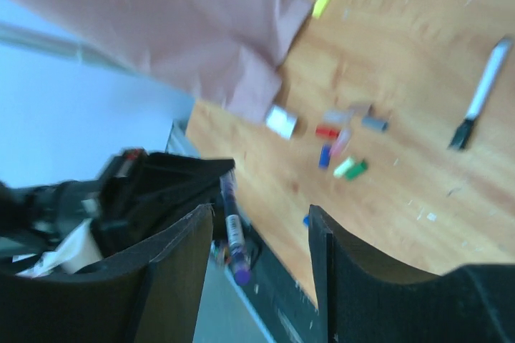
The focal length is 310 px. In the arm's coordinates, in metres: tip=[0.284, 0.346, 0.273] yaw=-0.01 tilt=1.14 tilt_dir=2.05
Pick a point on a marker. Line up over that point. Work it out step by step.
Marker: pixel (501, 49)
Spot straight below the gripper: (437, 199)
Offset right in the image ≈ 0.064 m
Offset up in the image ≈ 0.135 m
Image right, in the arm's axes = (cos(yaw), sin(yaw)) = (cos(-0.01), sin(-0.01)) = (1.000, -0.010)
Image up, in the arm's axes = (-sin(yaw), cos(yaw)) = (0.010, 1.000)
Move = offset right * image right + offset up * image up = 0.064 * (1.000, -0.010) + 0.135 * (0.010, 1.000) = (0.065, 0.134) m
Target = tip + move = (0.284, 0.346) + (0.065, 0.134) = (0.349, 0.480) m
Distance to move = sqrt(0.065^2 + 0.134^2) = 0.149 m
Lined up to begin with (within 0.02 m)? 0.149 >= 0.02, so no
